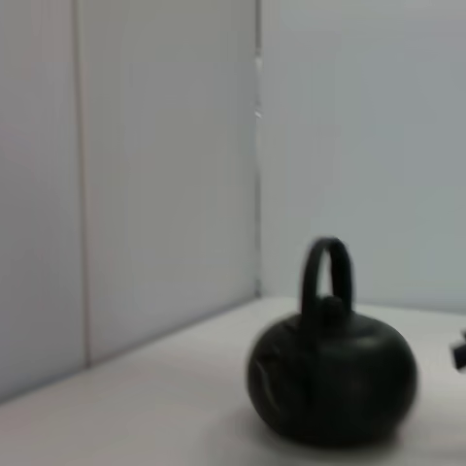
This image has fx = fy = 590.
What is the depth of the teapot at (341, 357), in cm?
42.7
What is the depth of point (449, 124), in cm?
79.8
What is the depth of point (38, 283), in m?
0.592
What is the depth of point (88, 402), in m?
0.556
